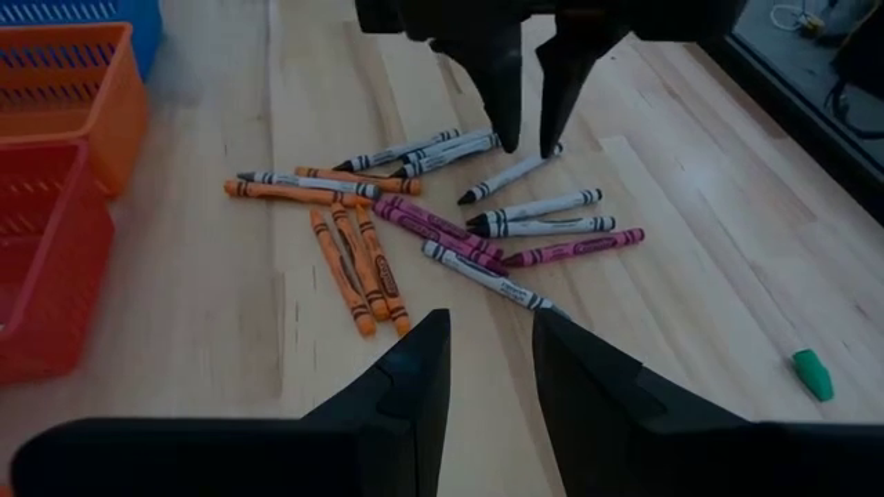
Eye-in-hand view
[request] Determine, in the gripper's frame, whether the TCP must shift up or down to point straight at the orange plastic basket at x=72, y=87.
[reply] Up.
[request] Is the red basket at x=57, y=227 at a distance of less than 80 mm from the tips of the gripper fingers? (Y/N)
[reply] N.
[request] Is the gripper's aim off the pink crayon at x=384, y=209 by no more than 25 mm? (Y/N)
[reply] N.
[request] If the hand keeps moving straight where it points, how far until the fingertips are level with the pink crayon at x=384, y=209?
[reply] About 17.1 cm.
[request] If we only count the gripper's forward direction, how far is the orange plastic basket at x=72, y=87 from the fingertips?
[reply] About 23.0 cm.
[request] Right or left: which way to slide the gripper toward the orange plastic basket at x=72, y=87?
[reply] Left.
